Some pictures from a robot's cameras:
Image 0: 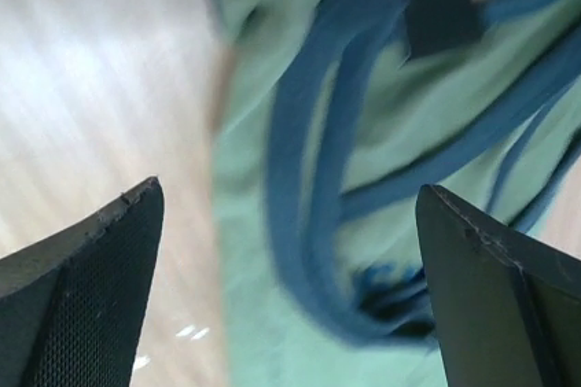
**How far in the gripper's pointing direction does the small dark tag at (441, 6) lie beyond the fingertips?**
~0.090 m

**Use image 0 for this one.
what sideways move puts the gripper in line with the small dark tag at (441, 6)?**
right by 0.057 m

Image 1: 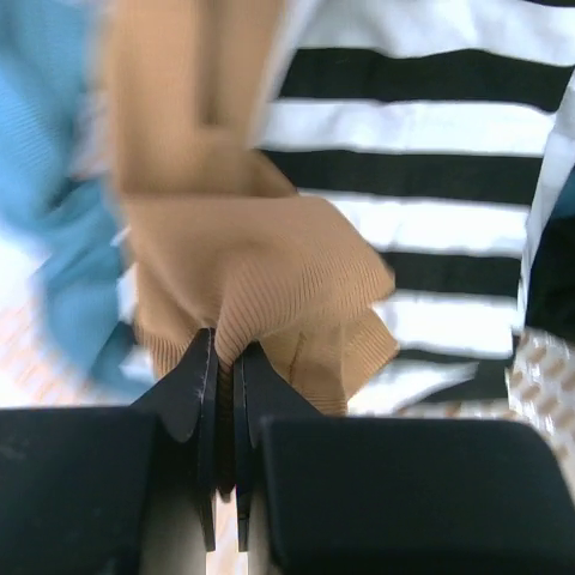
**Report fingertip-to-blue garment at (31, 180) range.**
~0.103 m

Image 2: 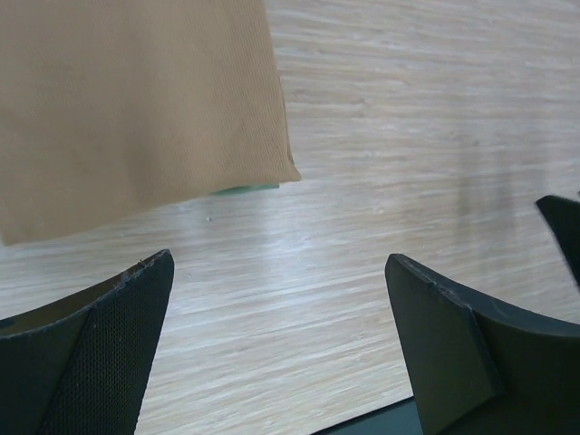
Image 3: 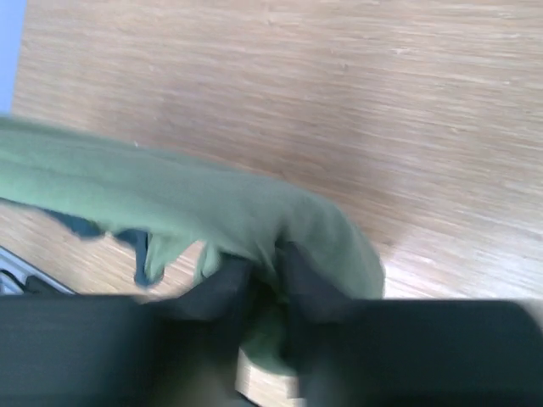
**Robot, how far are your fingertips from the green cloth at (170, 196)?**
~0.047 m

